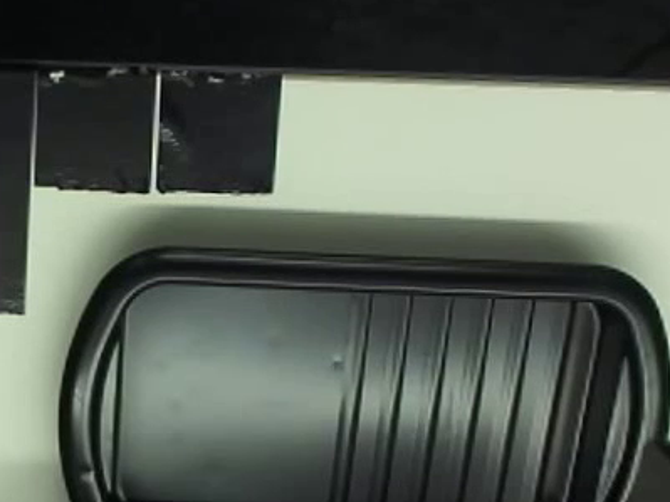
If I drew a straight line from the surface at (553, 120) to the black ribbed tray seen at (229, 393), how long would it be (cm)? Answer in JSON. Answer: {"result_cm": 17.8}
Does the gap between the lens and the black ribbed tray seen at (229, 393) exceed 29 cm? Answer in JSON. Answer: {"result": true}
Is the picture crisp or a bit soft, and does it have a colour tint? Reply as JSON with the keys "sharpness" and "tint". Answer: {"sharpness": "a bit soft", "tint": "greenish"}
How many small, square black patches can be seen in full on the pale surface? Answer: Two
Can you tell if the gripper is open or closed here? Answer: No, its fingers aren't clearly visible
